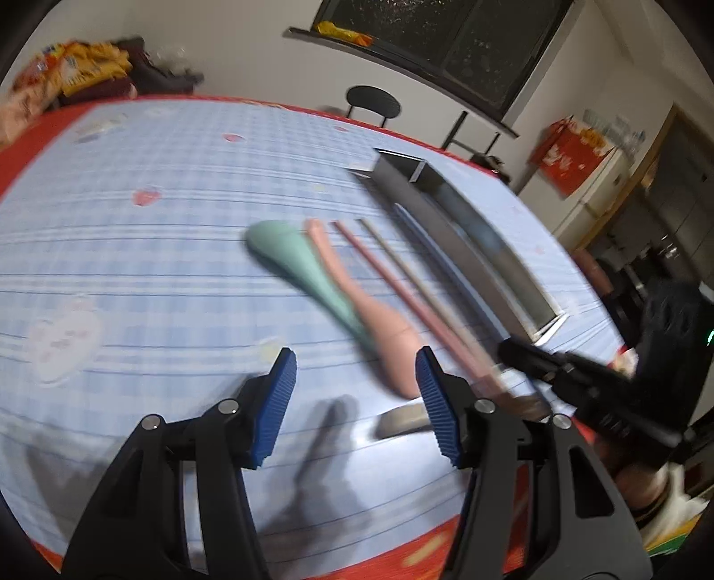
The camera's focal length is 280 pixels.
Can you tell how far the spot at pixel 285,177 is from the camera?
26.6 centimetres

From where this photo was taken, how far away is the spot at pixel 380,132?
53.2 centimetres

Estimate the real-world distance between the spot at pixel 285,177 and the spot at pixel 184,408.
23.7 centimetres

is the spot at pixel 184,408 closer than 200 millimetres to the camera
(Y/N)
Y

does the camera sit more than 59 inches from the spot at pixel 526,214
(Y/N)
N

